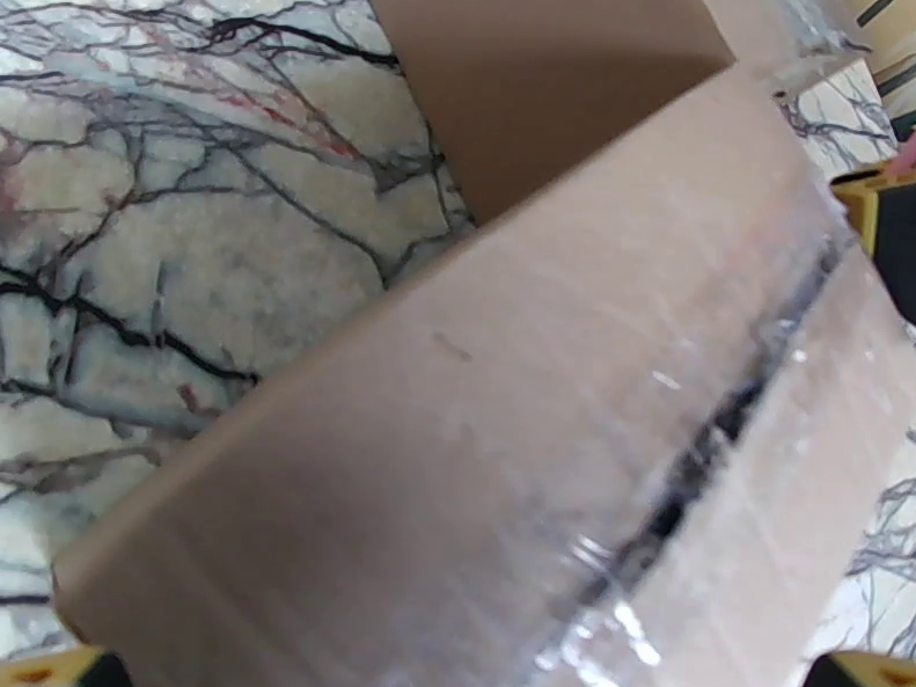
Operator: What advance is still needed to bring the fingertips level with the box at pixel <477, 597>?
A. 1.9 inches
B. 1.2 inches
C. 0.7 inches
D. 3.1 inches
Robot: B
